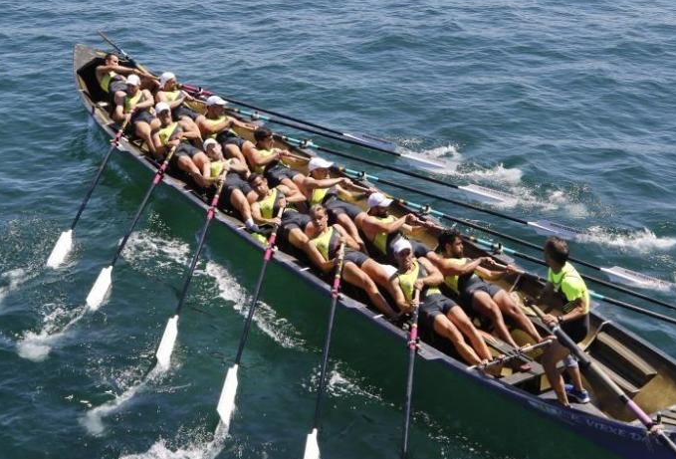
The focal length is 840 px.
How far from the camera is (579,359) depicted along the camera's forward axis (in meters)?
13.4

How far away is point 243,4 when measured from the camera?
39.4 meters

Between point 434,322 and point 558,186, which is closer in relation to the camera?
point 434,322

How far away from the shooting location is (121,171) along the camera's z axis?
25295 mm

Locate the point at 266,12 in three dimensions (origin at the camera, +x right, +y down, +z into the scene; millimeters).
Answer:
(-3265, -9913, 38577)

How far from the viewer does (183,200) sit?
73.3 feet

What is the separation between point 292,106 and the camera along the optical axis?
30582 mm

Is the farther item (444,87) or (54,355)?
(444,87)

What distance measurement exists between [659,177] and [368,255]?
1155 cm

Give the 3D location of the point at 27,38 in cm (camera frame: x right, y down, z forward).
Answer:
(-1280, -789, 3520)

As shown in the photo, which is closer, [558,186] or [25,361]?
[25,361]

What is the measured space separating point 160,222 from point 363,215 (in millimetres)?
6790

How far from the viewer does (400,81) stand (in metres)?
32.5

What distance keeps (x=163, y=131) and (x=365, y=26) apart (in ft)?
52.2

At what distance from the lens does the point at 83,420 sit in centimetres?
1643

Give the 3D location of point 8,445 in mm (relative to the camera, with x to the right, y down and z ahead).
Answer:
(-6110, 4009, 15916)

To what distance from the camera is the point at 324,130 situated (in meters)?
25.2

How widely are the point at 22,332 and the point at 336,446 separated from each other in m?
7.72

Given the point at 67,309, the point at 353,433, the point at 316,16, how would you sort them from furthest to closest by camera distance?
1. the point at 316,16
2. the point at 67,309
3. the point at 353,433

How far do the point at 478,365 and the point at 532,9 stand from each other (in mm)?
27500

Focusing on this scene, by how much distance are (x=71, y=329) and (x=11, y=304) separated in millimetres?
1819

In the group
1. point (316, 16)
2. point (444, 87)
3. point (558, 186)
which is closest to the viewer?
point (558, 186)

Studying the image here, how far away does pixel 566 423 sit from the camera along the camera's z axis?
1465 centimetres
